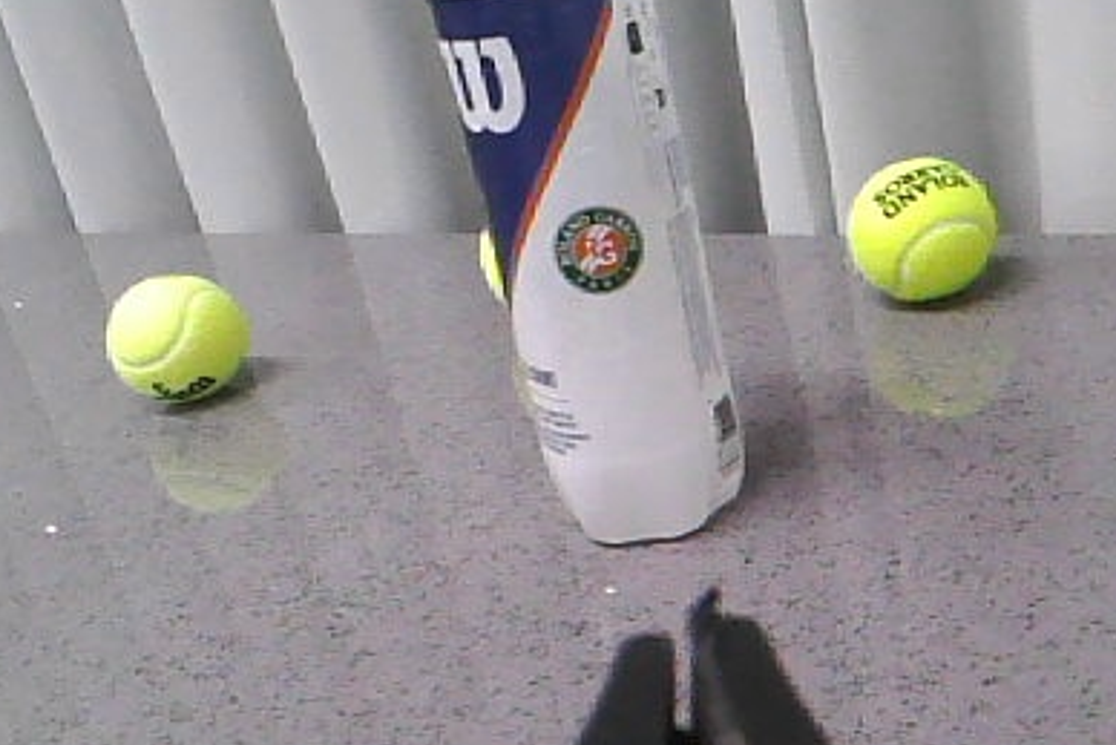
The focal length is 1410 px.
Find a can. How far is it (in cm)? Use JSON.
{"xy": [550, 47], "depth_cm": 41.8}
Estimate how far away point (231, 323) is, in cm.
72.8
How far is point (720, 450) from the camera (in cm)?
50.1
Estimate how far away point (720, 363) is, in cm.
49.9
